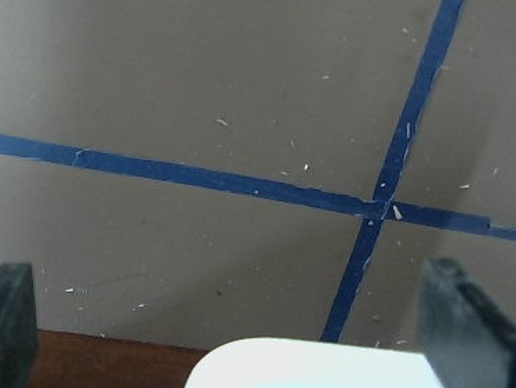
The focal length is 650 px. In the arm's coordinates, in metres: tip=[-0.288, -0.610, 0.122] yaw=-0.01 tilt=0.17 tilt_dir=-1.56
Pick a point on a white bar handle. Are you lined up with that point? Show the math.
White bar handle: pixel (308, 376)
Going straight down, the gripper lands at: (212, 89)
Error right in the image ≈ 0.021 m
Error up in the image ≈ -0.030 m
Image right, in the arm's axes = (cos(yaw), sin(yaw)) = (cos(-0.01), sin(-0.01)) = (1.000, -0.010)
Image up, in the arm's axes = (-sin(yaw), cos(yaw)) = (0.010, 1.000)
Move = error right × image right + error up × image up = 0.021 × (1.000, -0.010) + (-0.030) × (0.010, 1.000) = (0.021, -0.030) m
New position = tip + move = (-0.288, -0.610) + (0.021, -0.030) = (-0.267, -0.640) m
Length of the move = √(0.021² + (-0.030)²) = 0.037 m
Lined up (within 0.02 m)? 0.037 ≥ 0.02, so no
